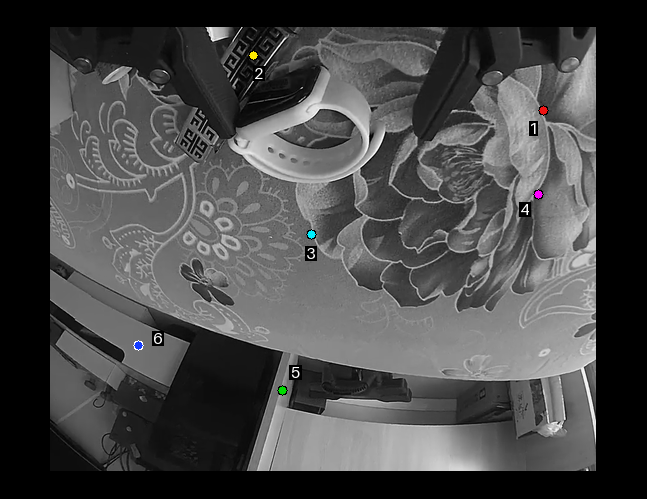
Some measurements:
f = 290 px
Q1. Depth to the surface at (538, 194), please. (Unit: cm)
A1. I'd say 12.2 centimetres.

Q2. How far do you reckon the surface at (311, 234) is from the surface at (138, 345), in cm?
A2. Close to 126.4 centimetres.

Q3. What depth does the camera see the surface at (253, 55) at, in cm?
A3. Close to 9.7 centimetres.

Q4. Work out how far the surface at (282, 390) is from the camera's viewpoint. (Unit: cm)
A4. It's 81.9 centimetres away.

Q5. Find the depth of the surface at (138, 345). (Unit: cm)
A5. It's 104.0 centimetres away.

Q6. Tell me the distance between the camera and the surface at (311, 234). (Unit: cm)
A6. 16.6 centimetres or so.

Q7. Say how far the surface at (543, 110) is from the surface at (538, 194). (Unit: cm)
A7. They're about 4.7 centimetres apart.

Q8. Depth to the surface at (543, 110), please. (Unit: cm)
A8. It's 9.4 centimetres away.

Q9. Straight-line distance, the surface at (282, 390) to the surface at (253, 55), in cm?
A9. The distance is about 89.5 centimetres.

